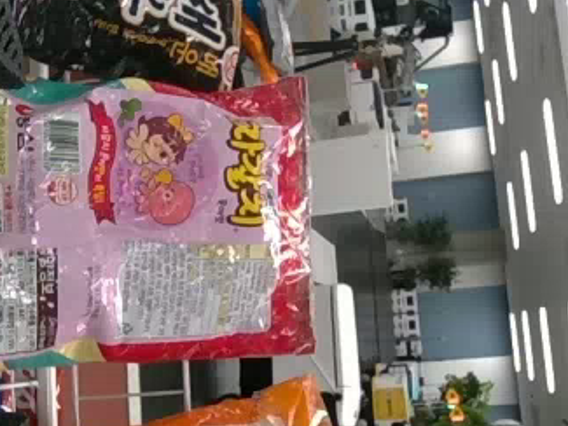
Which one is more in the foreground, point (341, 156) or the pink bag at (105, 226)?
a. point (341, 156) b. the pink bag at (105, 226)
b
Tell me how far into the scene point (140, 86) sits, measured from the camera.
a. 17.8 cm b. 38.2 cm c. 82.0 cm d. 176.1 cm
b
What is the distance between the pink bag at (105, 226) and point (140, 86), measured point to point?
a. 8.0 cm b. 5.7 cm
a
